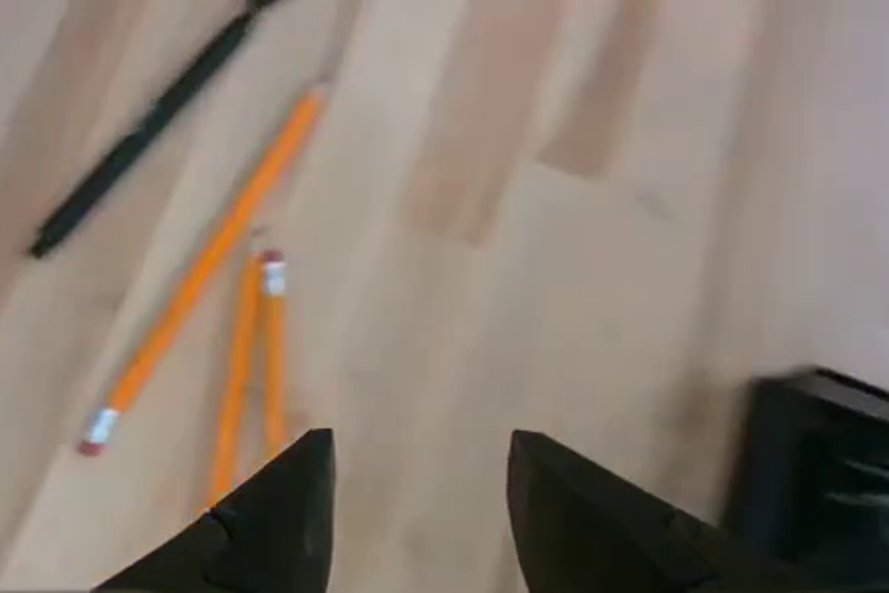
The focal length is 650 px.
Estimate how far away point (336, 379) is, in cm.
26.1
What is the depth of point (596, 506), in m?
0.077
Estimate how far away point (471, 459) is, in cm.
25.8
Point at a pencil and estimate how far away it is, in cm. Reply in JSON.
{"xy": [288, 141], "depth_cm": 27.9}
